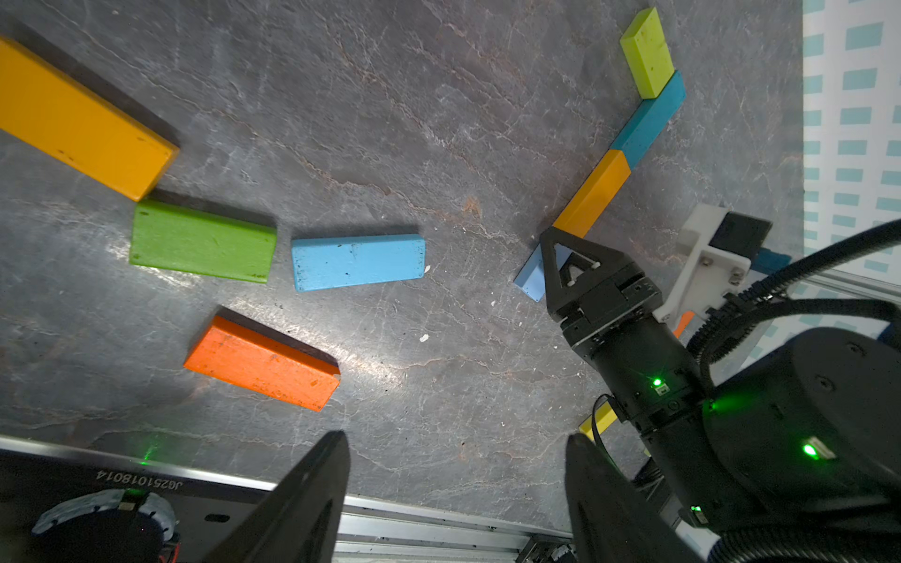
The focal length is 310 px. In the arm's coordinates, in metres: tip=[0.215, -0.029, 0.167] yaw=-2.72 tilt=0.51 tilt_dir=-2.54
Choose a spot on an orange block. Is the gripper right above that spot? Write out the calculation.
Orange block: at (239, 356)
Going straight down, the gripper lands at: (351, 279)
Offset right in the image ≈ -0.071 m
Offset up in the image ≈ -0.035 m
Image right, in the arm's axes = (cos(yaw), sin(yaw)) = (cos(-2.72), sin(-2.72)) = (-0.912, -0.409)
Image up, in the arm's axes = (-sin(yaw), cos(yaw)) = (0.409, -0.912)
Move = offset right × image right + offset up × image up = -0.071 × (-0.912, -0.409) + (-0.035) × (0.409, -0.912) = (0.050, 0.061) m
Goal = tip + move = (0.215, -0.029) + (0.050, 0.061) = (0.265, 0.032) m
Distance to move = √(0.050² + 0.061²) = 0.079 m
Lined up (within 0.02 m)? 0.079 ≥ 0.02, so no
